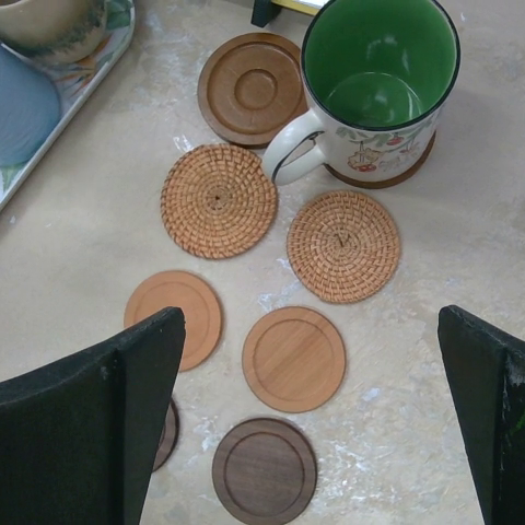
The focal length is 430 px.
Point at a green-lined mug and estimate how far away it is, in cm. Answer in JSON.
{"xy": [381, 66], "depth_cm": 35.3}
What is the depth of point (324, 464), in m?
0.36
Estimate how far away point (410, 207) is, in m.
0.38
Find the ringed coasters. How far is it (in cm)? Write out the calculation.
Position in the image: (293, 358)
Endpoints: (294, 306), (294, 412)
Apparent size = 412 - 306 = 106 px
True size: about 9.0 cm
Depth = focal length * true size / apparent size = 430 * 9.0 / 106 = 36.5 cm
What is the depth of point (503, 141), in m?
0.38
